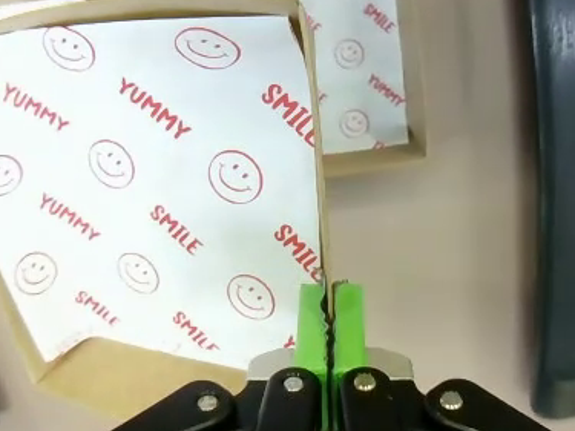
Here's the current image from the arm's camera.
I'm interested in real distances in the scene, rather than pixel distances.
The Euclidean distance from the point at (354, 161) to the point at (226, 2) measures 21.6 centimetres.
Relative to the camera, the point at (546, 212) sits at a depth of 33.3 centimetres.
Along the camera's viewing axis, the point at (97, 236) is 17.1 centimetres out.
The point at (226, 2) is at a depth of 13.2 centimetres.
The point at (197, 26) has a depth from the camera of 13.1 centimetres.
